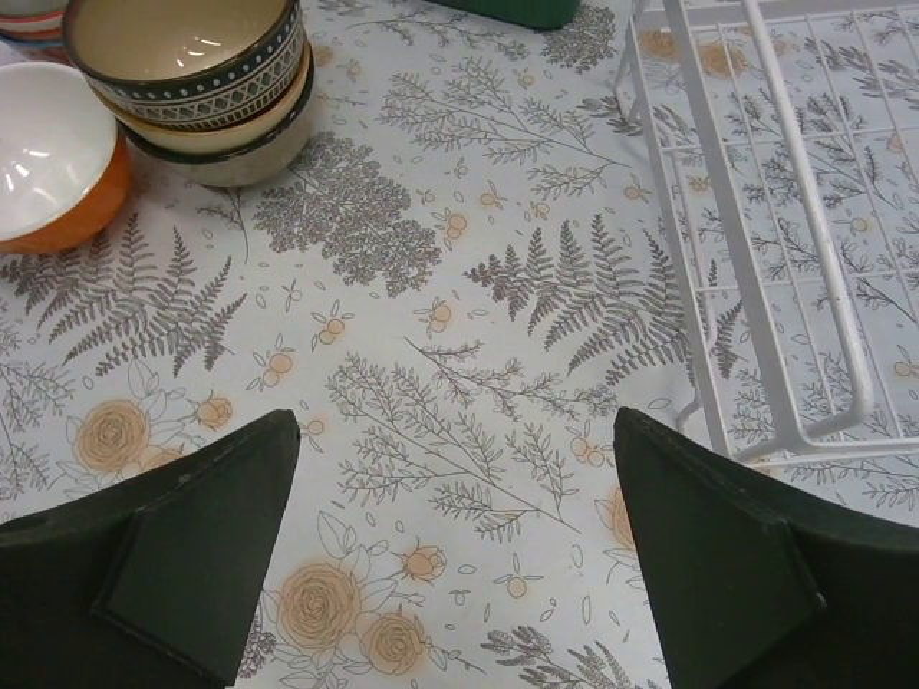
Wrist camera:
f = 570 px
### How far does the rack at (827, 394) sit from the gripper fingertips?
Approximately 24.7 centimeters.

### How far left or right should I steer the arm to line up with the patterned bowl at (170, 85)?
12.6 centimeters to the left.

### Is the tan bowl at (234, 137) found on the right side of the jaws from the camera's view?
No.

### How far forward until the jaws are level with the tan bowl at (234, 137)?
Approximately 18.0 centimeters.

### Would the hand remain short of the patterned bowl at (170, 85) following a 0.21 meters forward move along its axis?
No.

